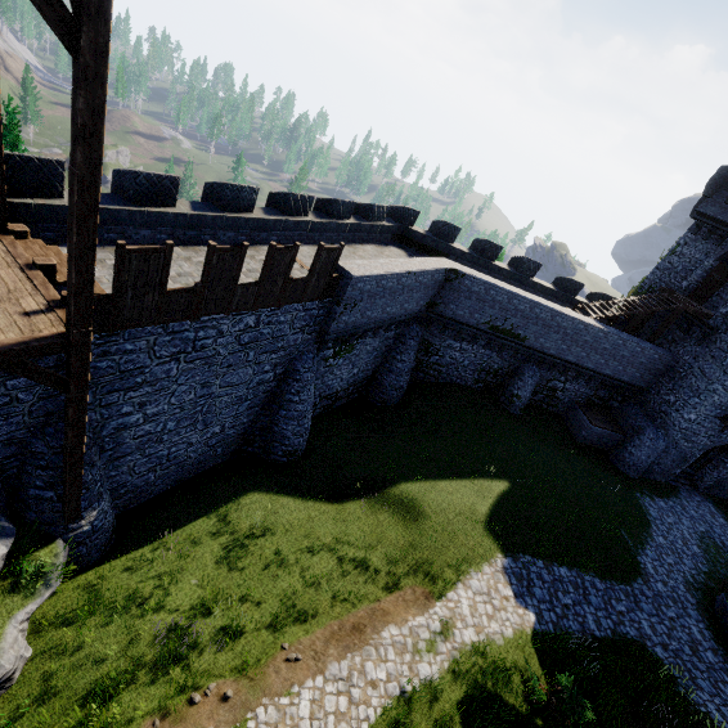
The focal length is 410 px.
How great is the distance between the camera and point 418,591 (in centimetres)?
1407

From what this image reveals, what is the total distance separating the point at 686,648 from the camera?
1596 cm

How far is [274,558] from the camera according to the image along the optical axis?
1385cm

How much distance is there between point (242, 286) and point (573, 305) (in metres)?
23.6

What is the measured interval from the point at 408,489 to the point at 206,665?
10.1 metres

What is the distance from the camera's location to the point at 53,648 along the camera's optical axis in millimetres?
9532

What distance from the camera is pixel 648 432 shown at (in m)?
25.5

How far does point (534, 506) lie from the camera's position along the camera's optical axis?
19411 millimetres

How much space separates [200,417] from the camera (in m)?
14.0

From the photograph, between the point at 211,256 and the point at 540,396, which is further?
the point at 540,396

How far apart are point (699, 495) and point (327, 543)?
2733cm

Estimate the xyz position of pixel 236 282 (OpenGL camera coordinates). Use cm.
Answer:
(-346, 221, -1109)

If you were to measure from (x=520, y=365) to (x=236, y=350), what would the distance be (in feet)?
60.7

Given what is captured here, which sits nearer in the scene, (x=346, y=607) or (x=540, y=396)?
(x=346, y=607)

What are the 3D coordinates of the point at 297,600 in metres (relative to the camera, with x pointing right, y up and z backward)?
(-2.07, -7.34, -12.70)

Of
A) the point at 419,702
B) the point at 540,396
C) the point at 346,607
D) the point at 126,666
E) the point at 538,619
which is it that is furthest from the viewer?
the point at 540,396

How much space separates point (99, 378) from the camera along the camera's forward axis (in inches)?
391

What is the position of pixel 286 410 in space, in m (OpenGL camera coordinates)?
(-3.21, -1.92, -16.82)

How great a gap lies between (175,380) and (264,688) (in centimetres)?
831

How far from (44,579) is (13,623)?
1.04 meters

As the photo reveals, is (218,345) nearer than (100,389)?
No

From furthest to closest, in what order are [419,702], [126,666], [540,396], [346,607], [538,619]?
1. [540,396]
2. [538,619]
3. [346,607]
4. [419,702]
5. [126,666]

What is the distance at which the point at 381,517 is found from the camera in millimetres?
16902
